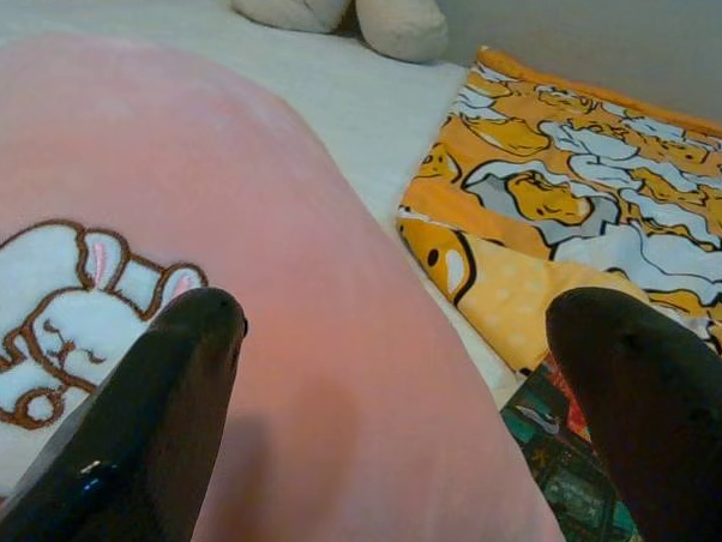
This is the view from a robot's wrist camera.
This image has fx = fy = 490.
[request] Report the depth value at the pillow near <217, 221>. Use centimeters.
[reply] 17.9 centimeters
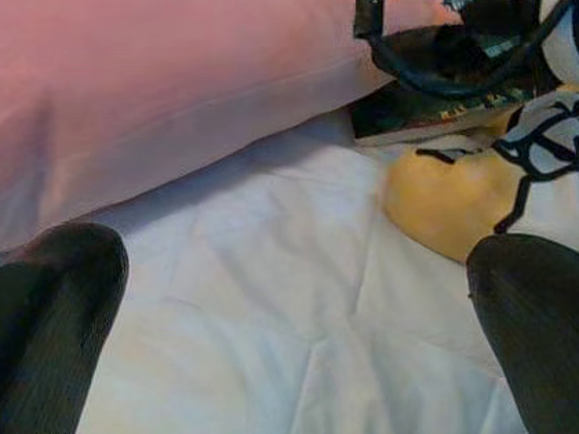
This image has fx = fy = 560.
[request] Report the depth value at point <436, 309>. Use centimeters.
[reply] 34.4 centimeters
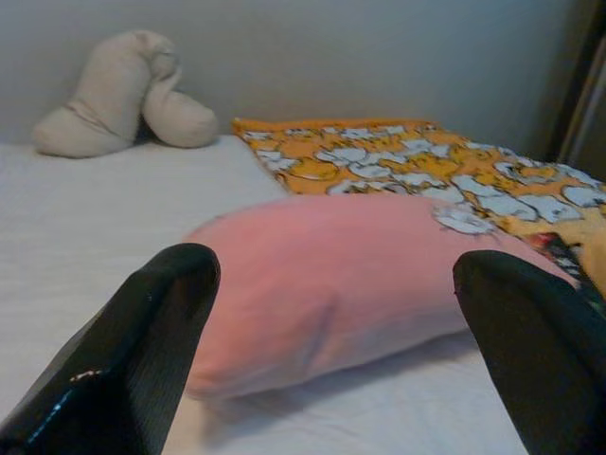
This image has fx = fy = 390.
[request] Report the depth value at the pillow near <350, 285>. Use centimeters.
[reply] 33.8 centimeters
